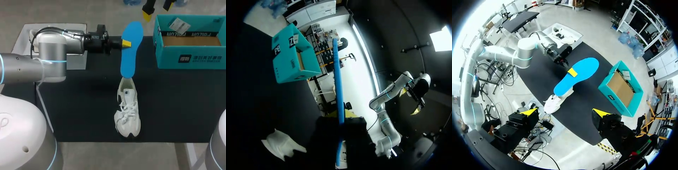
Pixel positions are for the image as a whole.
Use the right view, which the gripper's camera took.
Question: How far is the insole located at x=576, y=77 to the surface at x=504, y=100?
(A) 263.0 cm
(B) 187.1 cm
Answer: B

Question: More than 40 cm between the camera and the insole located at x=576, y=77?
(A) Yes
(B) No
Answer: B

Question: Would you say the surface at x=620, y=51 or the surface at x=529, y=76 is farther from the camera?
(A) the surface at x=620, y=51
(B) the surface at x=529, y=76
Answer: A

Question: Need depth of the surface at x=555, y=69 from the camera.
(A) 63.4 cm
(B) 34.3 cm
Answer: A

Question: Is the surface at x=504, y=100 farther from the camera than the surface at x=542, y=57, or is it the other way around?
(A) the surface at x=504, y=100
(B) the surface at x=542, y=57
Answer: A

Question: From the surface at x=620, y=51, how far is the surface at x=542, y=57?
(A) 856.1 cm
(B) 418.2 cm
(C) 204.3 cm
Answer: C

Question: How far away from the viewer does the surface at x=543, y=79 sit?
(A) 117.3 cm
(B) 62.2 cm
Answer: B

